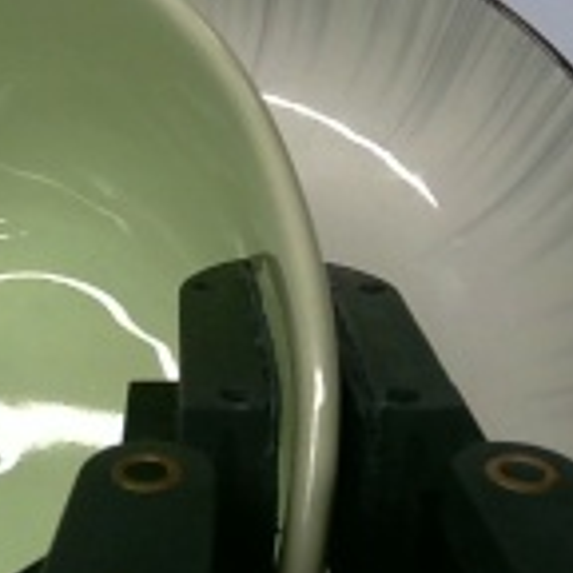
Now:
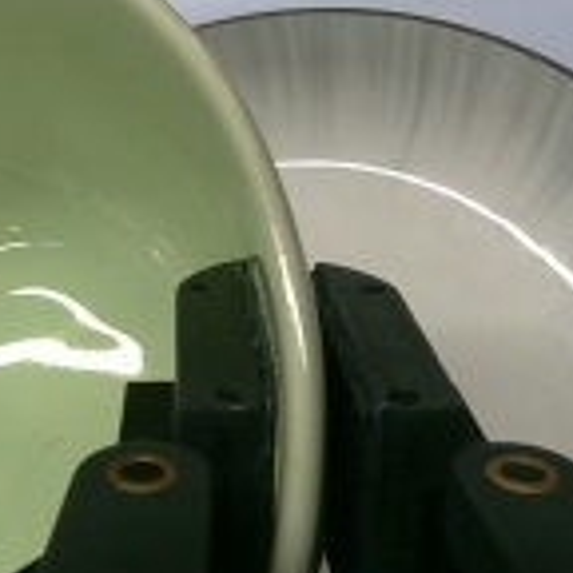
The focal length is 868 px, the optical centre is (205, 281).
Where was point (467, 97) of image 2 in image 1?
[319, 0]
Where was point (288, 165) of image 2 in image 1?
hidden
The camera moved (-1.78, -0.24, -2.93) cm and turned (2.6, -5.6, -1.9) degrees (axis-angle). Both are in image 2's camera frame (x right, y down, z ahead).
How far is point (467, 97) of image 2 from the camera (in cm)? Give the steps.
Same point in image 1: (319, 0)
Lens distortion: small
Corrected for the turn = (319, 0) rotated by (-2.6, 5.6, 1.9) degrees = (413, 44)
Disparity in x = 413 - 467 = -54 px
Pixels from centre = 413 - 205 = 208 px
Depth = (focal length · move right - pixels from centre · move ahead) / disparity = (868 · (-1.78) - 208 · (-2.93)) / (-54) = (-1545.04 - (-609.44)) / (-54) = -935.6 / (-54) = 17.3 cm
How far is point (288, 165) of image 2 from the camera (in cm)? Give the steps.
Same point in image 1: hidden, so can't triangulate
Estimated depth ≈ 19.1 cm
